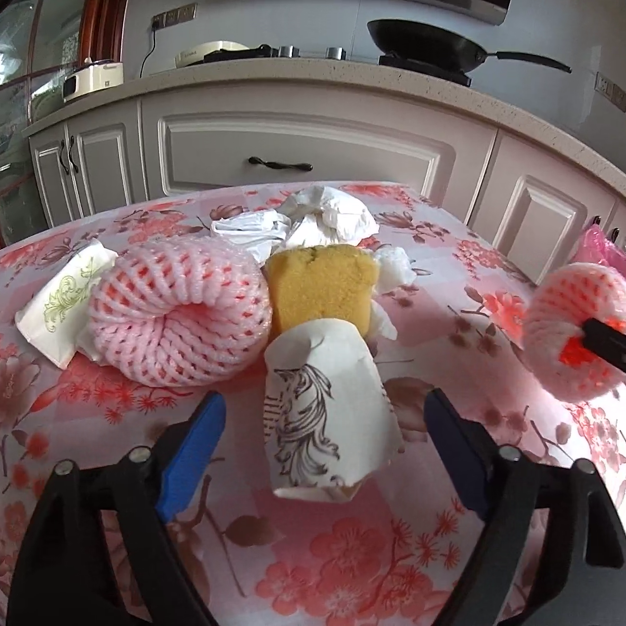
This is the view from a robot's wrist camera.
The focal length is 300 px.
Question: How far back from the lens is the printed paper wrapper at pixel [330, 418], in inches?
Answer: 3.7 inches

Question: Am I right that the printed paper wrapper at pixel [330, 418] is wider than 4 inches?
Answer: No

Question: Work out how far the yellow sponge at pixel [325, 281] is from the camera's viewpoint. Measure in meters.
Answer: 0.135 meters

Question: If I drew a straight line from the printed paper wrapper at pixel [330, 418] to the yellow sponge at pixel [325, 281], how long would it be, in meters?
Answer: 0.064 meters

